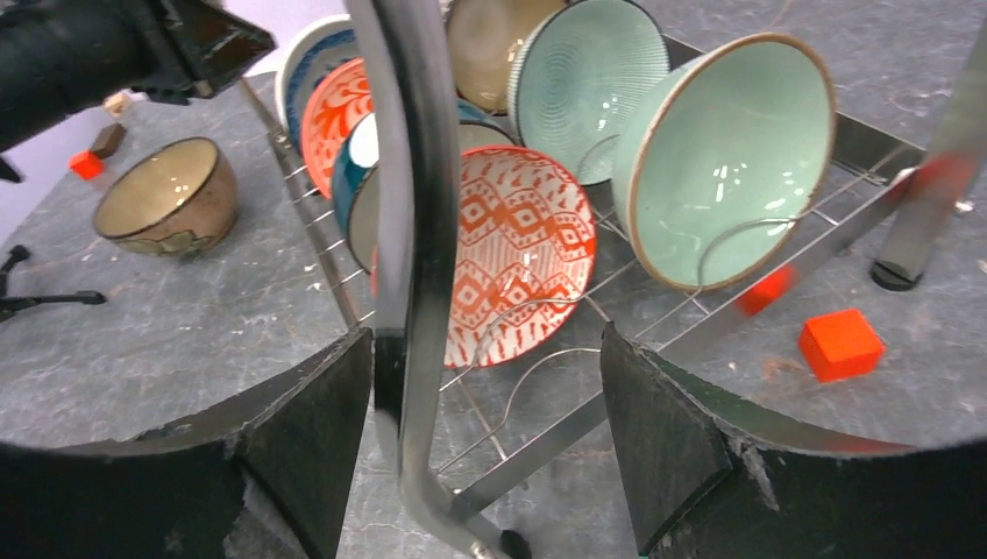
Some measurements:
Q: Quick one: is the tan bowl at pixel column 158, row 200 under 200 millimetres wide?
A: yes
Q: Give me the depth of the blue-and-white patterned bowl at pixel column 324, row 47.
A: 344 millimetres
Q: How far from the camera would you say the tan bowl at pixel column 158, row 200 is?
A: 504 millimetres
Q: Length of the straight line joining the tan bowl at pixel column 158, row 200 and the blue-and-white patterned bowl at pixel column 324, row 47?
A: 284 millimetres
